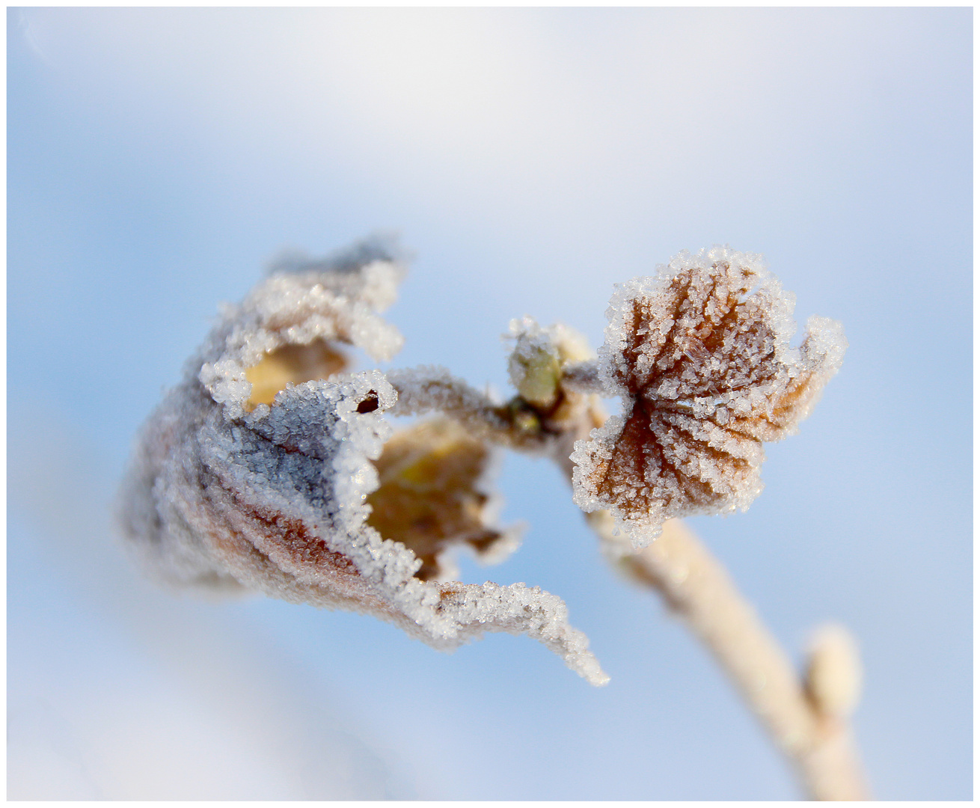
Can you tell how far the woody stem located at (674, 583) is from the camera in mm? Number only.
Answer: 62
